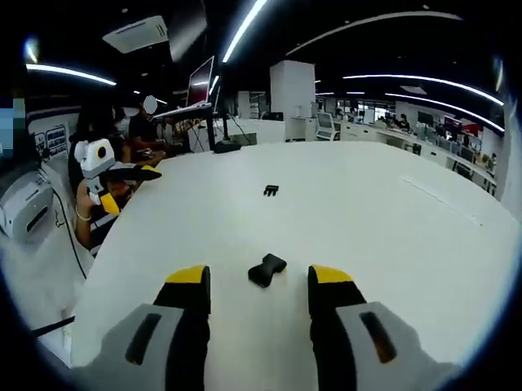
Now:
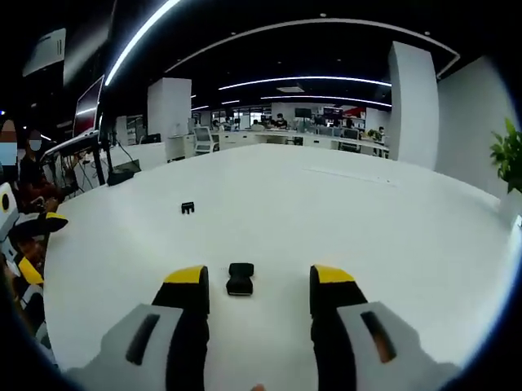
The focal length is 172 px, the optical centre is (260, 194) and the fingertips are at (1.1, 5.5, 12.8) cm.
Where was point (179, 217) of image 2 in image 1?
[260, 197]
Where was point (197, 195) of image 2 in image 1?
[287, 180]
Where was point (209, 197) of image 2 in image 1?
[296, 185]
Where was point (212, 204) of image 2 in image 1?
[295, 193]
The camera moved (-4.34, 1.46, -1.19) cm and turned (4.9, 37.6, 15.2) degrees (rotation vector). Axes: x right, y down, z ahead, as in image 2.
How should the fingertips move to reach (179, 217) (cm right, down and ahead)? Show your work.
Same point in image 1: (260, 197)
Lens distortion: too large to triangulate
Depth by eye: about 21.9 cm
Right of the camera: about -11.2 cm
Down from the camera: about 3.2 cm
Offset = (right, down, depth) - fingertips = (-11.2, 3.2, 21.9) - (1.1, 5.5, 12.8) = (-12.3, -2.3, 9.1) cm
Between the fingers? no
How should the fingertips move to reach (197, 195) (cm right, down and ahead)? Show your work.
Same point in image 1: (287, 180)
Lens distortion: too large to triangulate
Depth by eye: about 29.3 cm
Right of the camera: about -11.2 cm
Down from the camera: about 0.0 cm
Offset = (right, down, depth) - fingertips = (-11.2, 0.0, 29.3) - (1.1, 5.5, 12.8) = (-12.3, -5.5, 16.5) cm
Between the fingers? no
